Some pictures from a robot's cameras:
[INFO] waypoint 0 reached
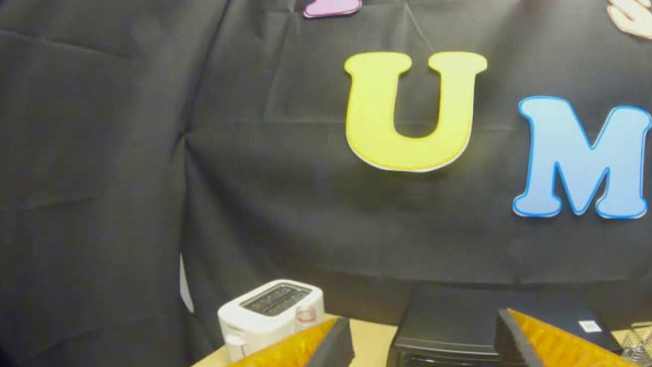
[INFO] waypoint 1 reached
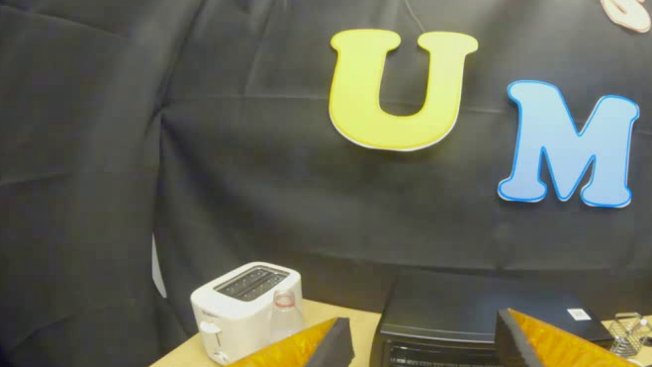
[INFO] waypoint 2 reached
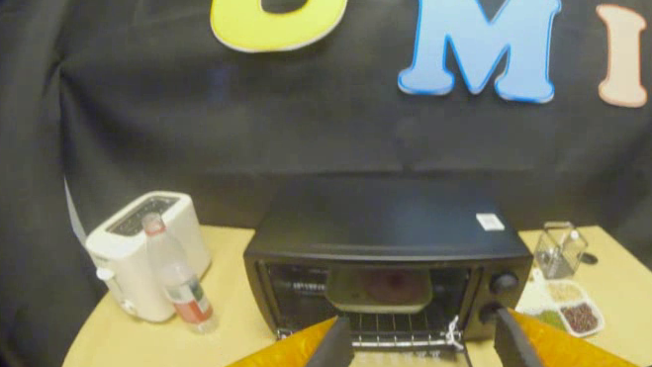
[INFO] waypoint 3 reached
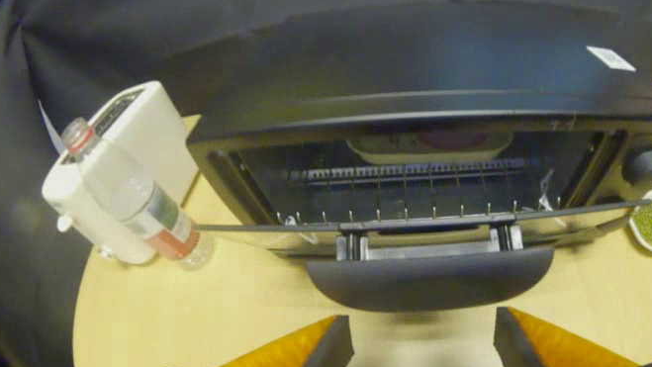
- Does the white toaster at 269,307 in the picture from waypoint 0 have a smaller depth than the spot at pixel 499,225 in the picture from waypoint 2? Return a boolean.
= False
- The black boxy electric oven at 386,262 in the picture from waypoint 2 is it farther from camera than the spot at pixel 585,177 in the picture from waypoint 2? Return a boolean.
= False
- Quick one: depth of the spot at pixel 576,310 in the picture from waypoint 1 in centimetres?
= 35
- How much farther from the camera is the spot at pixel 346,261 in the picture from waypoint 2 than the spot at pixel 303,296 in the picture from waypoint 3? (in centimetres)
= 6
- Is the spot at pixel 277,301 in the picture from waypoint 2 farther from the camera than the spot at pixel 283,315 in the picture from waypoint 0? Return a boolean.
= False
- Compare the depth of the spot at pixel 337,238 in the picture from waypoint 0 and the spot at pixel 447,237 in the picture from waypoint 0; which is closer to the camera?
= spot at pixel 447,237 in the picture from waypoint 0
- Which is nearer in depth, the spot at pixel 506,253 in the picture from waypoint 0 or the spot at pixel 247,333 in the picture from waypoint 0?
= spot at pixel 247,333 in the picture from waypoint 0
